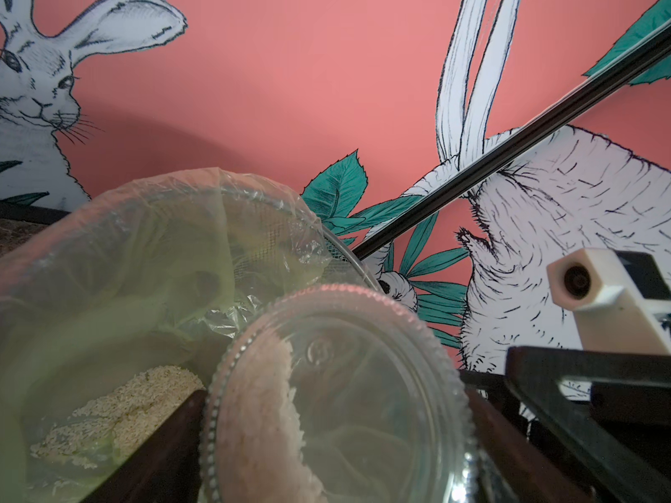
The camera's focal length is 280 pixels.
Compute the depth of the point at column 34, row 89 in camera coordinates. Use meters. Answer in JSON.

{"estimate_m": 0.261}

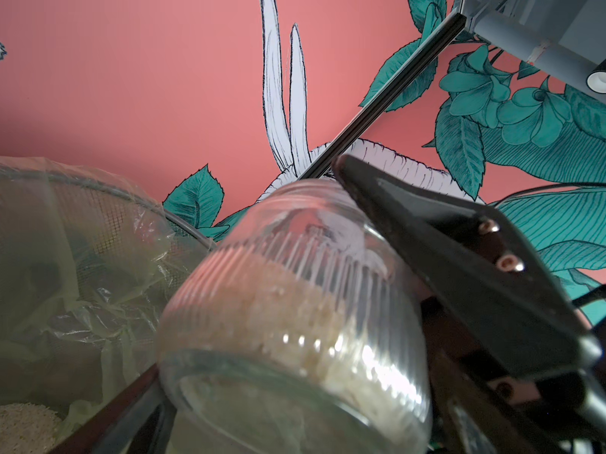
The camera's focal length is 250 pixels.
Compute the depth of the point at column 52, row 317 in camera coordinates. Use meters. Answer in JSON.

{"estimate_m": 0.239}

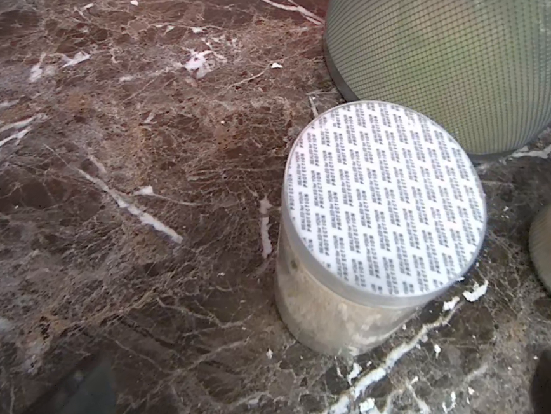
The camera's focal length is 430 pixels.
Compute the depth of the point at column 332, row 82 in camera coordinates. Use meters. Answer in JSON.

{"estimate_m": 0.346}

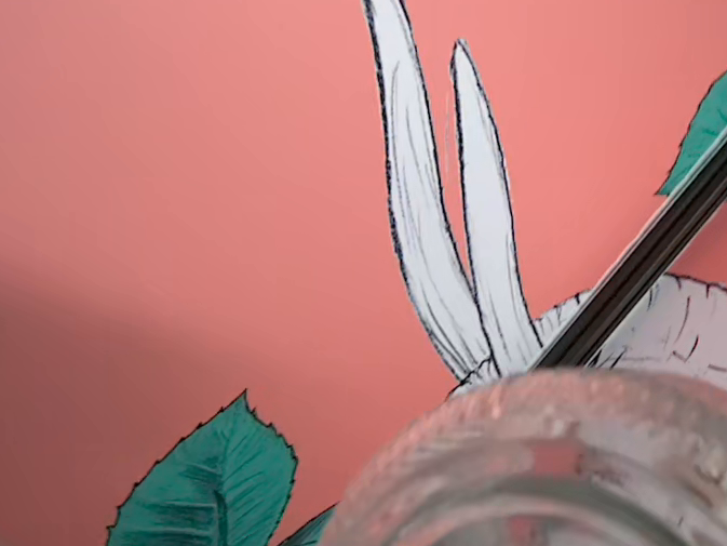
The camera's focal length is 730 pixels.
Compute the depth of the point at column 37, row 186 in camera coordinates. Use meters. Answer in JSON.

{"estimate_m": 0.450}

